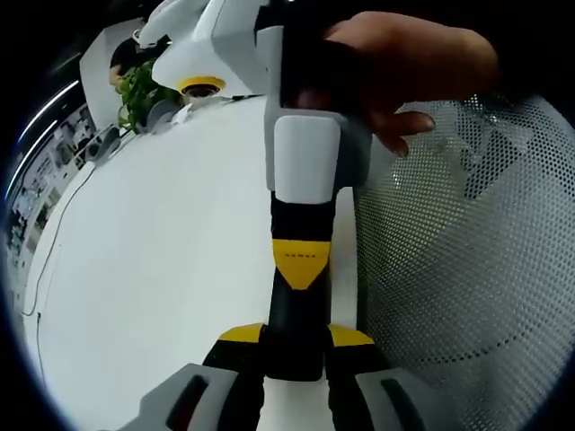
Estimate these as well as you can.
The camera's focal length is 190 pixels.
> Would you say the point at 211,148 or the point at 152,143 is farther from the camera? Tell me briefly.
My answer is the point at 152,143.
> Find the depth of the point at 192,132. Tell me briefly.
About 0.321 meters.
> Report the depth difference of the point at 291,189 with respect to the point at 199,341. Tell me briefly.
Close to -0.049 meters.
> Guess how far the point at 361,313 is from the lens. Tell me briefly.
0.123 meters, roughly.
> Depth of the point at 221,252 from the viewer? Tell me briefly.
About 0.157 meters.
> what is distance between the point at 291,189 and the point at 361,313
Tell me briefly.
About 0.110 meters.
